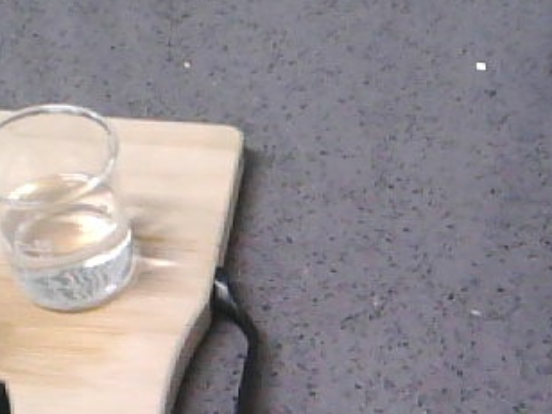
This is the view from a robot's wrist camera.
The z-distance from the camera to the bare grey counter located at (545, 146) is 16.1 inches.
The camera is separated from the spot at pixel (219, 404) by 12.4 inches.
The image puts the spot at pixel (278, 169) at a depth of 15.8 inches.
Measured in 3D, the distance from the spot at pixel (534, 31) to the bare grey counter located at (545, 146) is 3.8 inches.
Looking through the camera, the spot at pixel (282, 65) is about 18.0 inches away.
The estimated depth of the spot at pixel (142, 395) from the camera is 11.7 inches.
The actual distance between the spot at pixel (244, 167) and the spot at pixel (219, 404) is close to 4.9 inches.
